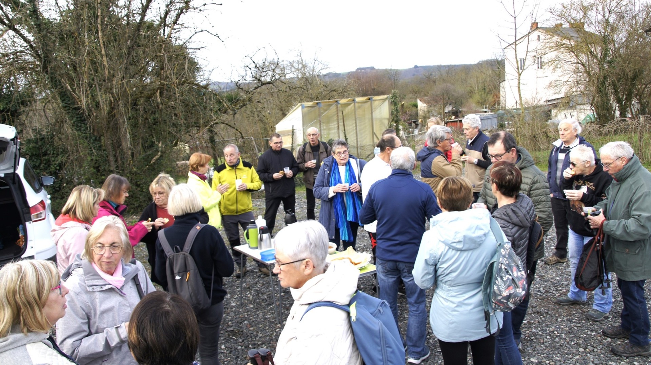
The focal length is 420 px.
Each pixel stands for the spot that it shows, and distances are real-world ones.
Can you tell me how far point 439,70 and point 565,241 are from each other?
1792 inches

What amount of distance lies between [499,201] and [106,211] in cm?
315

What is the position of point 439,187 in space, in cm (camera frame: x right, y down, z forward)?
(74, 3, 277)

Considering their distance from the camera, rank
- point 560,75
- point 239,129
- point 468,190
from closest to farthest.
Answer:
point 468,190 < point 239,129 < point 560,75

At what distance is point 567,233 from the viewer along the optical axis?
17.8 feet

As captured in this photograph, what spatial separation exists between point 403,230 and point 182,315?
1.95 meters

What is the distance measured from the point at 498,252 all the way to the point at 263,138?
46.5 feet

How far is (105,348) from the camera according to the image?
86.0 inches

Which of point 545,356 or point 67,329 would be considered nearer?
point 67,329

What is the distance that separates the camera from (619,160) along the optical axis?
329 cm

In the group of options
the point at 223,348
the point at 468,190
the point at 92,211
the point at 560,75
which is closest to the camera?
the point at 468,190

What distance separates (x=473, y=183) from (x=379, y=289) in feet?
7.71

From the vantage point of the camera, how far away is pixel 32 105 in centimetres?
986

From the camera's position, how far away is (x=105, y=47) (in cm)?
941

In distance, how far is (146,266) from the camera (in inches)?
255

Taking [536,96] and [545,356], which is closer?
[545,356]

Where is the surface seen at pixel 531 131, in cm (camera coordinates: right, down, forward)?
(658, -162, 1355)

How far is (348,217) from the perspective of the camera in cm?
501

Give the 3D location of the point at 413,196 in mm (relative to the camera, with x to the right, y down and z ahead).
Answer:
(694, 107, 3361)

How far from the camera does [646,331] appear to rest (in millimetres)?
3383

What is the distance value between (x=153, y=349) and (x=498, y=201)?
233cm

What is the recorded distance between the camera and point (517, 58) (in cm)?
1535

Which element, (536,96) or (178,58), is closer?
(178,58)
